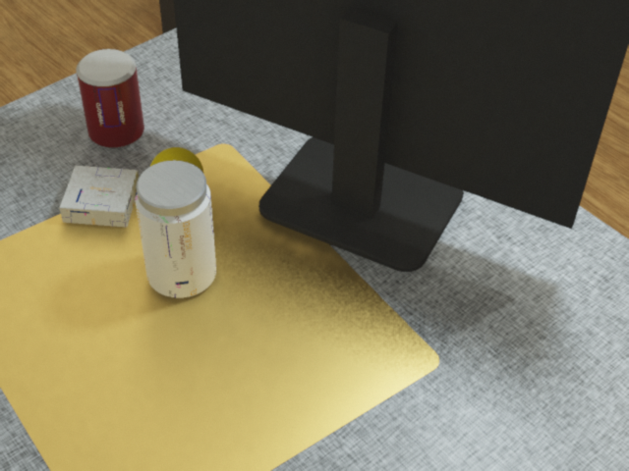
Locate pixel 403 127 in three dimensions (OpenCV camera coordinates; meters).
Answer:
(0.100, -0.122, 1.109)

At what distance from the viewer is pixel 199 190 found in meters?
1.027

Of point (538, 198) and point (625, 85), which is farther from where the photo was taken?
point (625, 85)

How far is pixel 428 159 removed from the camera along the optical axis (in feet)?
3.685

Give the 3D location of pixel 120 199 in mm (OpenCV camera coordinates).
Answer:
(-234, -43, 1186)

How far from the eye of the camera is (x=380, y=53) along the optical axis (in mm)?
1020

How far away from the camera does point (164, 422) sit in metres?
1.004

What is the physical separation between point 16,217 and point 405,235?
0.473 m

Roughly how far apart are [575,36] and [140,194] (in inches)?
18.14

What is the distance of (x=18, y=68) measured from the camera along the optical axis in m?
2.606

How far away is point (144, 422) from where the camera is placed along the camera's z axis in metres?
1.004

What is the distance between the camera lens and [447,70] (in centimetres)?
102.8

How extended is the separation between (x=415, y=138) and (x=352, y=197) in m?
0.119

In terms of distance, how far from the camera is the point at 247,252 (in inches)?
45.94

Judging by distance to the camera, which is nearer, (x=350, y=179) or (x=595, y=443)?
(x=595, y=443)

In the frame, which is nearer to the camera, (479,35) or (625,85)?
(479,35)

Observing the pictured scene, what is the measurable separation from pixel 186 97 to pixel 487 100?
19.44 inches
